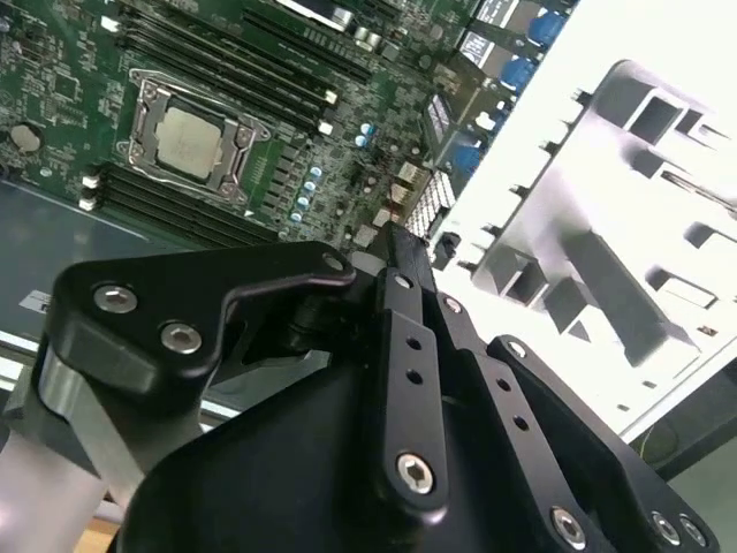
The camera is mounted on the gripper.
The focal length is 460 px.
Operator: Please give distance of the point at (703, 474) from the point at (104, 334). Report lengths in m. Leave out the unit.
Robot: 2.285
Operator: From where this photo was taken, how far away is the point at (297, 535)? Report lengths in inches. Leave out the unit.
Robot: 2.3
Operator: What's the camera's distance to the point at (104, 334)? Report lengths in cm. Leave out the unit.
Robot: 6.8
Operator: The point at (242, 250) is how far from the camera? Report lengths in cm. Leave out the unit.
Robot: 10.2
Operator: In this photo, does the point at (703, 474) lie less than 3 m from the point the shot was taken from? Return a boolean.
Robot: true
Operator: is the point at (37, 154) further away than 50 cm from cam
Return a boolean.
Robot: false
